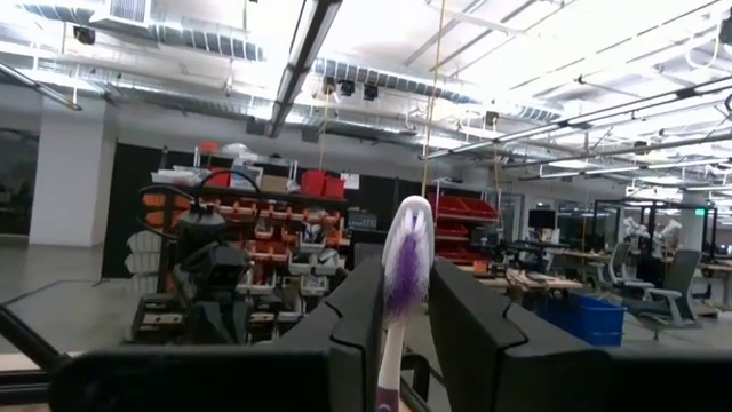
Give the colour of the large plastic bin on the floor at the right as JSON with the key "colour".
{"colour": "blue"}
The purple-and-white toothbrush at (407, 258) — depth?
0.10 meters
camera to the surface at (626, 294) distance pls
3.66 meters
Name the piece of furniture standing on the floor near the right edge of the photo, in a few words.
an office chair
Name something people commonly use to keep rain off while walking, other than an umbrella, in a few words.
a raincoat
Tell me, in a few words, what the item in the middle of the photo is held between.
two dark gripper fingers
